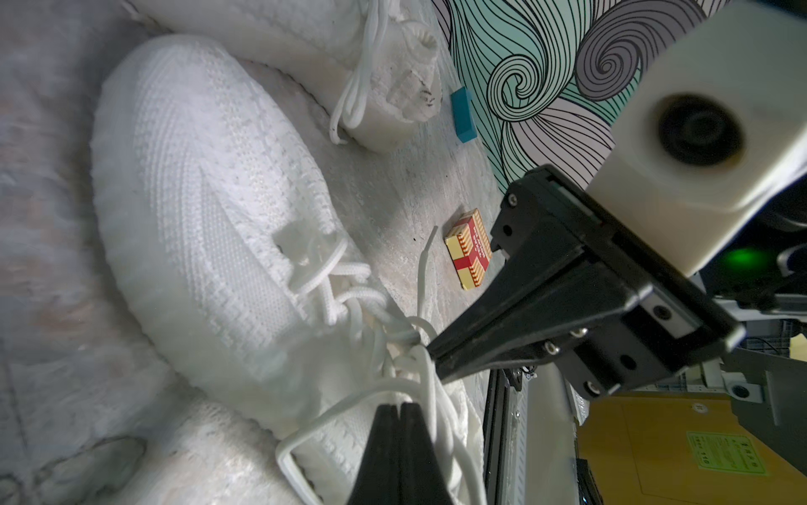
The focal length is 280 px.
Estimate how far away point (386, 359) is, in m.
0.119
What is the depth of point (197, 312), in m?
0.096
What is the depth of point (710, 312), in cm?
10.8
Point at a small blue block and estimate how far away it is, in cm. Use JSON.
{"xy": [460, 97], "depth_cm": 45.7}
